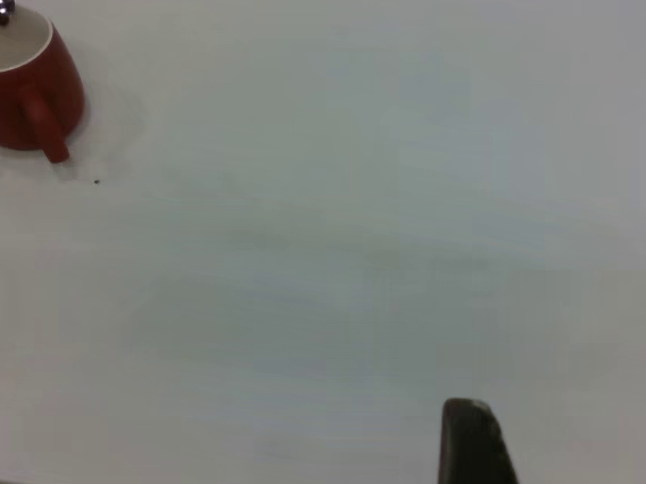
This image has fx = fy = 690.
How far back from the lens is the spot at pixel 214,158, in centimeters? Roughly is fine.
Around 57 centimeters
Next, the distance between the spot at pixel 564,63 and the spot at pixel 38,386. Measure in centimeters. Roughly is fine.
Around 52 centimeters
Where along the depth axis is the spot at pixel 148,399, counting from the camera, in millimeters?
Around 465 millimeters
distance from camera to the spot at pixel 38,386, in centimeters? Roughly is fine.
Around 47 centimeters
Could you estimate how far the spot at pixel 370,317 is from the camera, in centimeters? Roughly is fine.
Around 50 centimeters
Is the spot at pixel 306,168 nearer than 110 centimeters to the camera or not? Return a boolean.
True
